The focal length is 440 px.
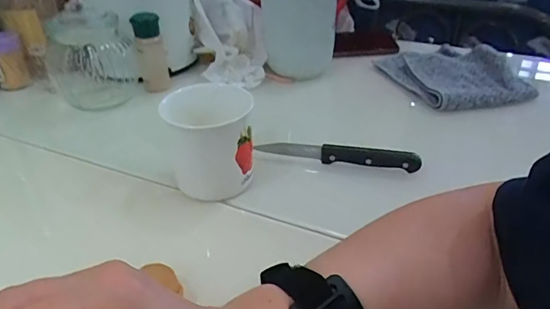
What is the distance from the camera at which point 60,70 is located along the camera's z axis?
0.546 meters

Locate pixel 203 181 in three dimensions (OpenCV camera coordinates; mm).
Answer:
(-110, 42, 677)

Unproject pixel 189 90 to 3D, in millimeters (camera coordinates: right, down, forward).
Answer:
(-82, -62, 423)

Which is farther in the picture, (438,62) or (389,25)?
(389,25)

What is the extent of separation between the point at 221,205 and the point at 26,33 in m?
0.425

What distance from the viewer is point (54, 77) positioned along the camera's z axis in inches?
21.73

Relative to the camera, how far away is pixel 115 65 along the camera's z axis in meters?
0.582

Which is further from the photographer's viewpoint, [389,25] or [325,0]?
[389,25]

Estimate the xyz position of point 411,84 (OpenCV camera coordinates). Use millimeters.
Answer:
(185, -95, 592)

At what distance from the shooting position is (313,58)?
69.8 centimetres

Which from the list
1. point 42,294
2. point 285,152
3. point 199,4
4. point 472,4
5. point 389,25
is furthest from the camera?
point 389,25

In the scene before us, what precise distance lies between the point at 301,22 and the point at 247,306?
518 millimetres

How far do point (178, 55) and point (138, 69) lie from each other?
4.15 inches

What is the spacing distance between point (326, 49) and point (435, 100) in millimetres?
201

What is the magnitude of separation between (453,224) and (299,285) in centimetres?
11.1

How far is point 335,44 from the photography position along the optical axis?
69.0cm

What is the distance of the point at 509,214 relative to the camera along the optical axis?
273mm

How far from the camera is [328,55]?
2.237 ft

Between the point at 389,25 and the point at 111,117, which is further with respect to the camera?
the point at 389,25

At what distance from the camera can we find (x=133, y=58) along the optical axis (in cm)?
59.0

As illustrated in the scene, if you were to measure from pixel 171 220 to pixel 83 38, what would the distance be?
267mm

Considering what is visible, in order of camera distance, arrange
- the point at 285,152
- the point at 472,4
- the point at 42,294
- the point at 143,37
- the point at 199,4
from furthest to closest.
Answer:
the point at 472,4 → the point at 199,4 → the point at 143,37 → the point at 285,152 → the point at 42,294

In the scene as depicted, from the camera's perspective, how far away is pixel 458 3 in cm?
90.1
